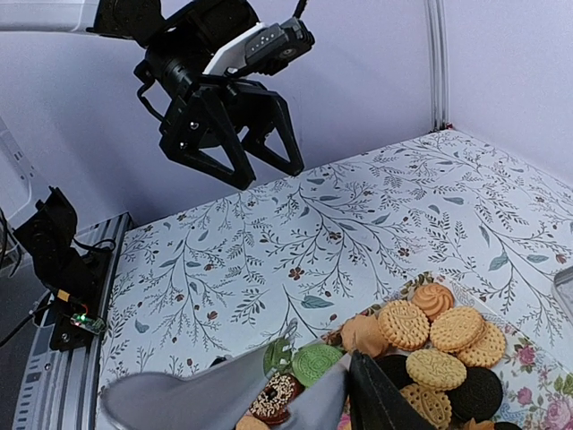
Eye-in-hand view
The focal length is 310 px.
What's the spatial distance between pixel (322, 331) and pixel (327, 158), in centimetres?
approx. 42.9 cm

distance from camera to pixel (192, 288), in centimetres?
approx. 35.0 cm

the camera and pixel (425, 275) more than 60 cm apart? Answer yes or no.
no

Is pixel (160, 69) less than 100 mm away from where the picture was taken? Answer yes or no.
no

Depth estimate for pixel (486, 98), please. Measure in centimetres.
approx. 49.7 cm

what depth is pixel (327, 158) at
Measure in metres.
approx. 0.630 m

